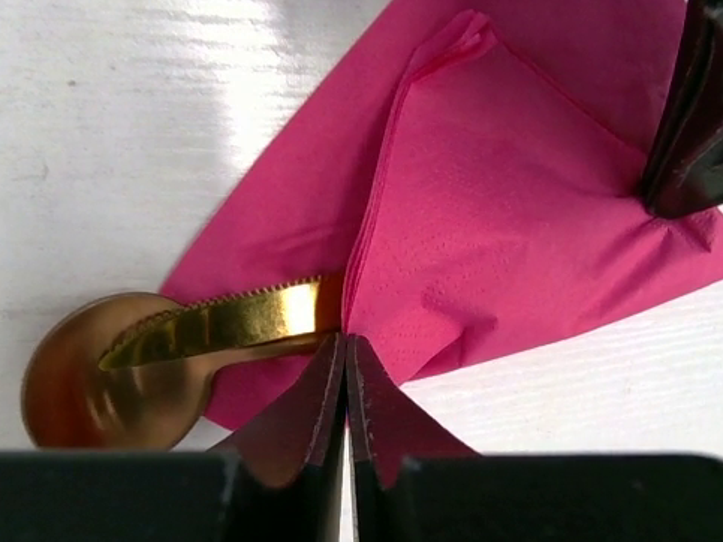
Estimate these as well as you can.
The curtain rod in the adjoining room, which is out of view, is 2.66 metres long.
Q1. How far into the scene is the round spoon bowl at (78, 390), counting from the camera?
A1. 14.6 cm

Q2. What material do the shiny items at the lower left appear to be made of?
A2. They appear to be made of metal.

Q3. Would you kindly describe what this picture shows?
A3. The picture shows a gold-coloured spoon and a serrated knife partly covered by a folded pink napkin on a whitish surface, with dark gripper fingers at the edge of the view.

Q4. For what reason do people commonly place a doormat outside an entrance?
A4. People commonly place a doormat there so that visitors may wipe dirt from their shoes before entering.

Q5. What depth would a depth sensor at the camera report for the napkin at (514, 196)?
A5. 18.7 cm

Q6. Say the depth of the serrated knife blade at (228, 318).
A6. 16.5 cm

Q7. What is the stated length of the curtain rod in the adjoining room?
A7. 2.66 metres.

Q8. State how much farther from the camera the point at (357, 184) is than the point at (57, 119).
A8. 2.4 cm

